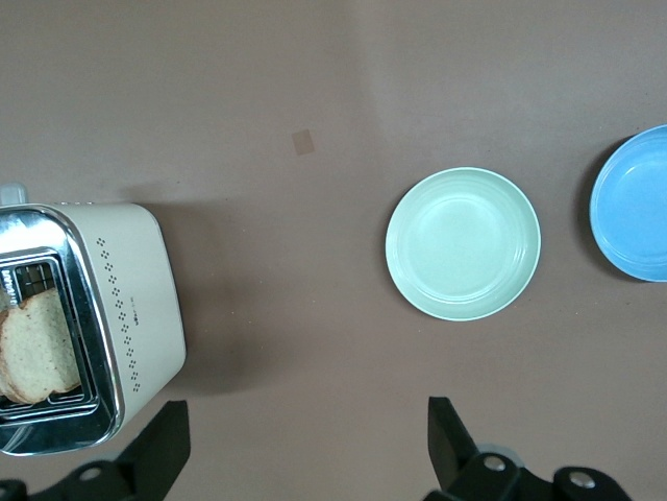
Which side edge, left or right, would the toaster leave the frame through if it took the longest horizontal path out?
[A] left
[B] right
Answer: B
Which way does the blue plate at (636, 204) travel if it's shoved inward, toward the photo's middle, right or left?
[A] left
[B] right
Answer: A
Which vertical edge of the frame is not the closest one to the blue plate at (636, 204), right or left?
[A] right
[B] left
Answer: B
